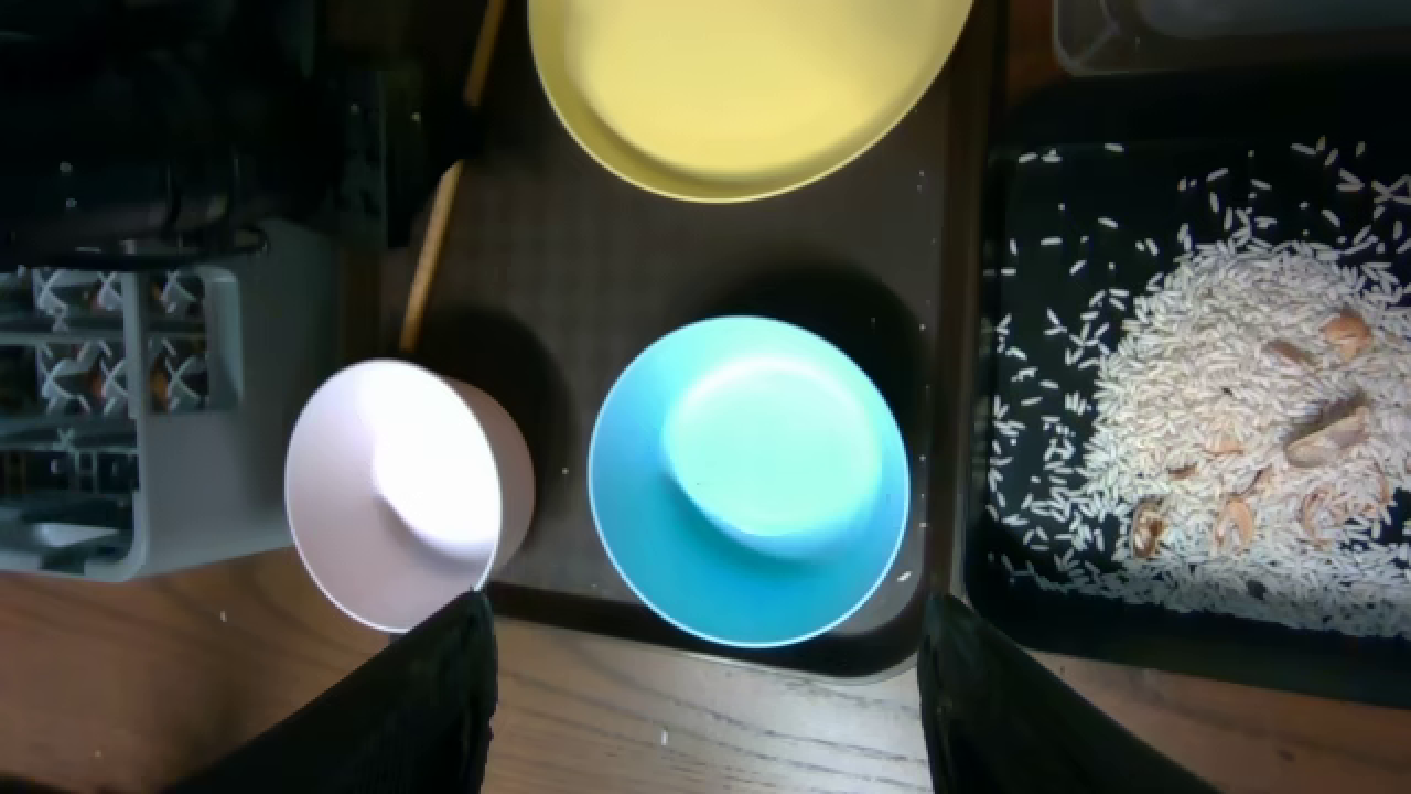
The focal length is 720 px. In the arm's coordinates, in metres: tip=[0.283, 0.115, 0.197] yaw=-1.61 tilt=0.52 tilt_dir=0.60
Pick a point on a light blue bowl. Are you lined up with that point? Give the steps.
Light blue bowl: pixel (746, 453)
Where the gripper would land: (865, 475)
Offset right in the image ≈ -0.049 m
Offset up in the image ≈ 0.007 m
Image right, in the arm's axes = (cos(yaw), sin(yaw)) = (cos(-1.61), sin(-1.61)) = (-0.039, -0.999)
Image up, in the arm's axes = (-sin(yaw), cos(yaw)) = (0.999, -0.039)
Move = offset right × image right + offset up × image up = -0.049 × (-0.039, -0.999) + 0.007 × (0.999, -0.039) = (0.009, 0.049) m
Goal = tip + move = (0.283, 0.115) + (0.009, 0.049) = (0.292, 0.164) m
Length of the move = √(0.009² + 0.049²) = 0.050 m
Lined up (within 0.02 m)? 0.050 ≥ 0.02, so no
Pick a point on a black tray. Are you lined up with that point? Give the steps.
Black tray: pixel (589, 263)
Where the gripper would land: (865, 475)
Offset right in the image ≈ -0.124 m
Offset up in the image ≈ 0.090 m
Image right, in the arm's axes = (cos(yaw), sin(yaw)) = (cos(-1.61), sin(-1.61)) = (-0.039, -0.999)
Image up, in the arm's axes = (-sin(yaw), cos(yaw)) = (0.999, -0.039)
Move = offset right × image right + offset up × image up = -0.124 × (-0.039, -0.999) + 0.090 × (0.999, -0.039) = (0.095, 0.120) m
Goal = tip + move = (0.283, 0.115) + (0.095, 0.120) = (0.378, 0.235) m
Length of the move = √(0.095² + 0.120²) = 0.153 m
Lined up (within 0.02 m)? 0.153 ≥ 0.02, so no
